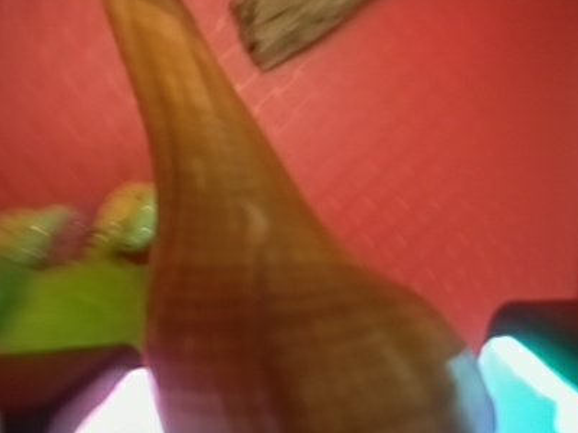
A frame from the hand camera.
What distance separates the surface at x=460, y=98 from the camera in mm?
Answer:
154 millimetres
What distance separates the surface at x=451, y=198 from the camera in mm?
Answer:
157 millimetres
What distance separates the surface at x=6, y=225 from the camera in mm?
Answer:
122 millimetres
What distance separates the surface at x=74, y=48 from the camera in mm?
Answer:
132 millimetres
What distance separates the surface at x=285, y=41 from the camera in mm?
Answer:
132 millimetres
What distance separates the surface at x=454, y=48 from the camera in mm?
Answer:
151 millimetres
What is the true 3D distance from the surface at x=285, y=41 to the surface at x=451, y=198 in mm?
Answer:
75 millimetres
